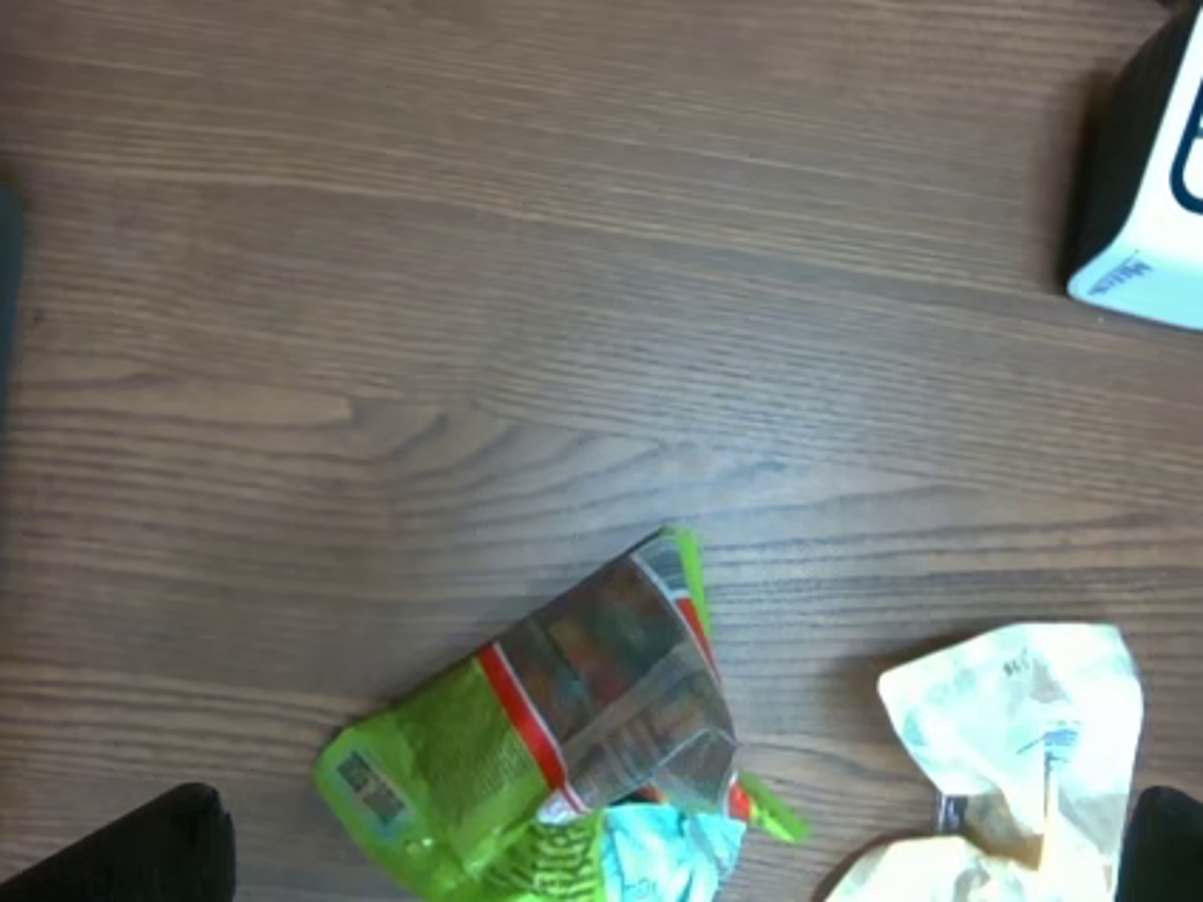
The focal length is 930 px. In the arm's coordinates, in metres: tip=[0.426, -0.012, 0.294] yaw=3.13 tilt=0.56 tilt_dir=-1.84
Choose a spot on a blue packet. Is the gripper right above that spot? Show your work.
Blue packet: at (668, 849)
Where the gripper would land: (548, 658)
Gap right in the image ≈ 0.045 m
Gap up in the image ≈ -0.069 m
Image right, in the arm's axes = (cos(yaw), sin(yaw)) = (cos(3.13), sin(3.13)) = (-1.000, 0.012)
Image up, in the arm's axes = (-sin(yaw), cos(yaw)) = (-0.012, -1.000)
Move = gap right * image right + gap up * image up = 0.045 * (-1.000, 0.012) + (-0.069) * (-0.012, -1.000) = (-0.044, 0.070) m
Goal = tip + move = (0.426, -0.012) + (-0.044, 0.070) = (0.382, 0.058) m
Length of the move = sqrt((-0.044)^2 + 0.070^2) = 0.083 m
Lined up (within 0.02 m)? 0.083 >= 0.02, so no
